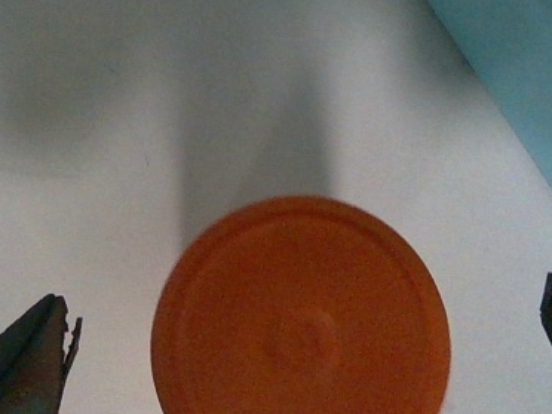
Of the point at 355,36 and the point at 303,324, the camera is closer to the point at 303,324.
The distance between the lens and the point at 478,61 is 171 millimetres.
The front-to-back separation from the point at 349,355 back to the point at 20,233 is 72 millimetres.
